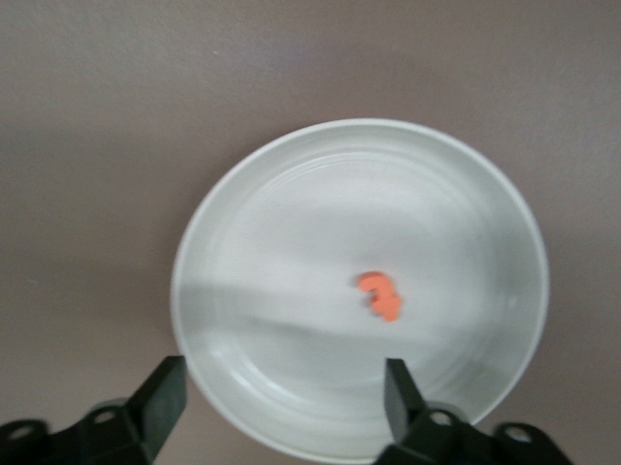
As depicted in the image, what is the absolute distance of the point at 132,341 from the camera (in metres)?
0.23

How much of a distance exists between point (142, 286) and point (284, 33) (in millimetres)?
163

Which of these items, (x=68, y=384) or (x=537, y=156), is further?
(x=68, y=384)

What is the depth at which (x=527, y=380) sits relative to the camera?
0.770 ft

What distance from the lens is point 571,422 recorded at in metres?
0.24

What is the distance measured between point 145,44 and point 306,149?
0.10 meters

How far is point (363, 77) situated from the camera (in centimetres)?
19.4

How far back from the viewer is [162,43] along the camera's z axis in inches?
7.51

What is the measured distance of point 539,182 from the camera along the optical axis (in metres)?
0.21

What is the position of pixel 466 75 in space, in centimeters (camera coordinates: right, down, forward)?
(7.9, -8.2, 19.3)

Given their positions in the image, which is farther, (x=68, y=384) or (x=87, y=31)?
(x=68, y=384)

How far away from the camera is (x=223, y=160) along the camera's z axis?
0.20 meters

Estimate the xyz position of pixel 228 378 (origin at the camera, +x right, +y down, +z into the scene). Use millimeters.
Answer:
(-50, 85, 220)

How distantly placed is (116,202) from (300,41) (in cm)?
13.4

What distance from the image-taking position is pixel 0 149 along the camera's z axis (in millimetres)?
205

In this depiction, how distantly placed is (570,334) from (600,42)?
0.16 meters

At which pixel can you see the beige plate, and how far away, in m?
[272, 243], 0.209 m

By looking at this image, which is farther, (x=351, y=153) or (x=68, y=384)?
(x=68, y=384)
